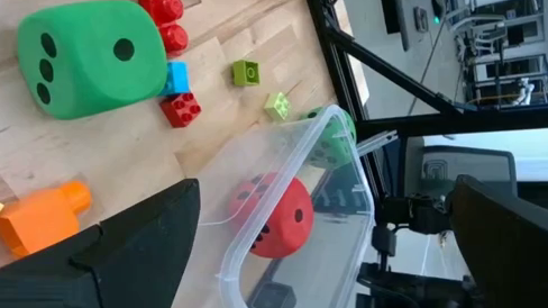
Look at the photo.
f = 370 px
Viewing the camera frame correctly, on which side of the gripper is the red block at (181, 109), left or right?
left
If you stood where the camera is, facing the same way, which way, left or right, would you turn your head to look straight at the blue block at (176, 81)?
left
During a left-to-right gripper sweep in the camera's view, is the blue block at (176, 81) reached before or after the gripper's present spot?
before
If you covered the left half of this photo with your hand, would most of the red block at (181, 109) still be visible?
no
